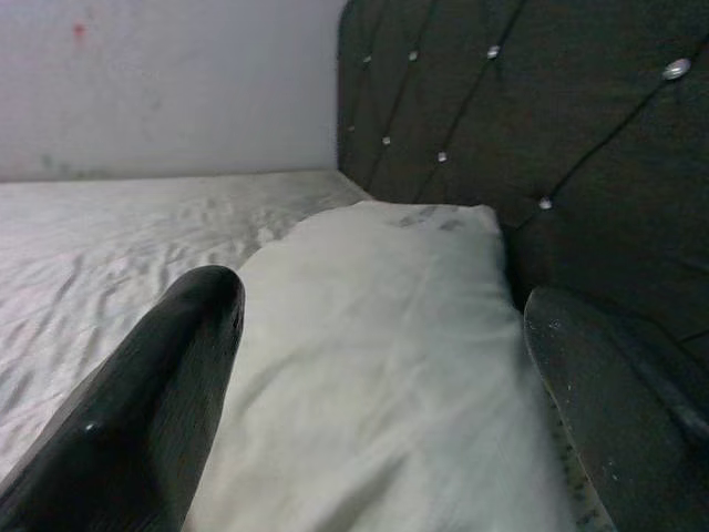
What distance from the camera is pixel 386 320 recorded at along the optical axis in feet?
1.103

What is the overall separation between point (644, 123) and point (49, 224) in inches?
42.62

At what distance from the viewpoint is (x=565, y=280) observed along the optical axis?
57.5 cm

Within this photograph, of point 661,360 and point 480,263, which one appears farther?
point 480,263

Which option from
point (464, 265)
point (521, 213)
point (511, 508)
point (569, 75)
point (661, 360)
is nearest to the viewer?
point (661, 360)

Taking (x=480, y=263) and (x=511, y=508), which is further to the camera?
(x=480, y=263)

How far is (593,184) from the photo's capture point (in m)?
0.523

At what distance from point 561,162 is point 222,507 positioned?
0.527m

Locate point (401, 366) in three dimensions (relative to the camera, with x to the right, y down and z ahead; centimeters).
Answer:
(2.8, 6.8, 29.7)

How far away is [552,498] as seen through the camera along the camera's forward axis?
232 millimetres

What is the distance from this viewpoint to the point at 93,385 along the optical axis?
0.062 m

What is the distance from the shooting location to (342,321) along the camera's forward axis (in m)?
0.332

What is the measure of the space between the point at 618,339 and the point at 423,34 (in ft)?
2.986

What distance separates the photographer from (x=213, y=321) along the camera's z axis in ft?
0.271

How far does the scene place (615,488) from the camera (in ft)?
0.237

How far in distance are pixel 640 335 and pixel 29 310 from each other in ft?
2.518

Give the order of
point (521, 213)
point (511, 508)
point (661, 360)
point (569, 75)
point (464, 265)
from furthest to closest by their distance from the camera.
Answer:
point (521, 213) > point (569, 75) > point (464, 265) > point (511, 508) > point (661, 360)

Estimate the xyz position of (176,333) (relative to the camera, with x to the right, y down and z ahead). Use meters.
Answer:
(-0.029, 0.011, 0.072)

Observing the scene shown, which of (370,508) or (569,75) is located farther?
(569,75)

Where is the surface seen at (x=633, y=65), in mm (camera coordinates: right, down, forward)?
(284, -205, 464)

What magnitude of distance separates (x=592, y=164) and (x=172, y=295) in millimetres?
548

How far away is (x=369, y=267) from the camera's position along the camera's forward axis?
40.6 cm

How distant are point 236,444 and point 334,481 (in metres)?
0.066
